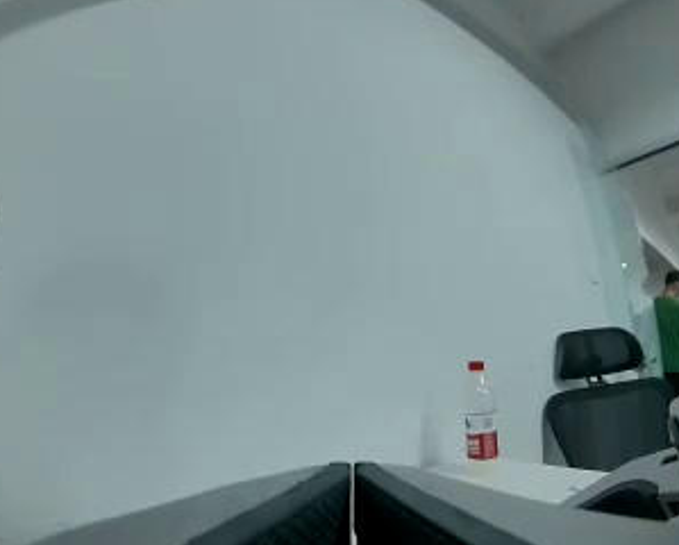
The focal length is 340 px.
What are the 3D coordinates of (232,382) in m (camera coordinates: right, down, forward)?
(-0.173, 0.176, 0.523)

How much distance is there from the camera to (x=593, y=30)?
220.2 cm

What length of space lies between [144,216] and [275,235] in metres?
0.230

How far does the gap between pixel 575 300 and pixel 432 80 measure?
1.022 m

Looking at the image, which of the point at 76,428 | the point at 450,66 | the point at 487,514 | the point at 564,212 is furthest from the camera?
the point at 564,212

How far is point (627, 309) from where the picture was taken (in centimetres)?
160.0

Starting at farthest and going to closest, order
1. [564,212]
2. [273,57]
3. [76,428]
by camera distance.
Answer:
[564,212] → [273,57] → [76,428]

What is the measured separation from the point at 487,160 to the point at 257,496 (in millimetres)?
1248

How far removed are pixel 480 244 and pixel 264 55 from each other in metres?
0.756

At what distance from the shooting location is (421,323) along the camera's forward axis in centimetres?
75.6

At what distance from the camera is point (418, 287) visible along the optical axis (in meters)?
0.783

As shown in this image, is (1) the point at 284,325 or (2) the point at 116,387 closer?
(2) the point at 116,387

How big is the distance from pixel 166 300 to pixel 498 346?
0.825 m

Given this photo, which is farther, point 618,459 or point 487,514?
point 618,459

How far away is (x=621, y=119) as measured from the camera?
83.12 inches

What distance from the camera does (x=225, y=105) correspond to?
649mm

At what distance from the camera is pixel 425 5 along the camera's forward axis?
125.1cm

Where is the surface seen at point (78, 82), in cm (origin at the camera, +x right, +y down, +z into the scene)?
(-47.7, -35.5, 50.7)

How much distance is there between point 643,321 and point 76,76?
8.906 feet

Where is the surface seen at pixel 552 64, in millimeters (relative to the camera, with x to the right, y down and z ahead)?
(1872, -1890, 2528)

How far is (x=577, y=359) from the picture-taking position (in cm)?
103.9

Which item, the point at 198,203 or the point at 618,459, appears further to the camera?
the point at 618,459

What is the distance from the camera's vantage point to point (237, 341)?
0.545 meters
